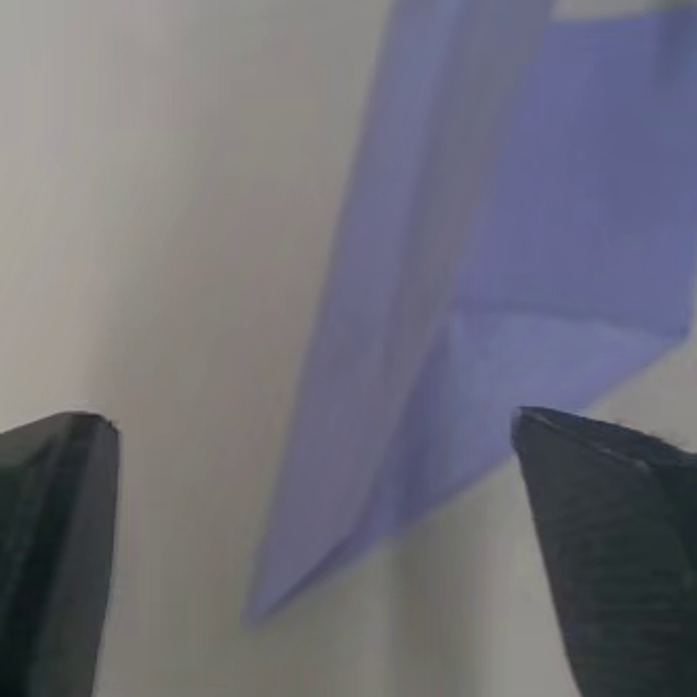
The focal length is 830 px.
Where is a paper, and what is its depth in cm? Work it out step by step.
Location: (588, 188)
Edges: (343, 218), (691, 304)
Apparent span = sqrt((691 - 343)^2 + (304 - 218)^2) = 358 px
True span: about 7.1 cm
Depth = focal length * true span / apparent span = 830 * 7.1 / 358 = 16.5 cm
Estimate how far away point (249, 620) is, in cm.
15.4
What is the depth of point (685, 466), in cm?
7.1
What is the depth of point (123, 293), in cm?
18.8
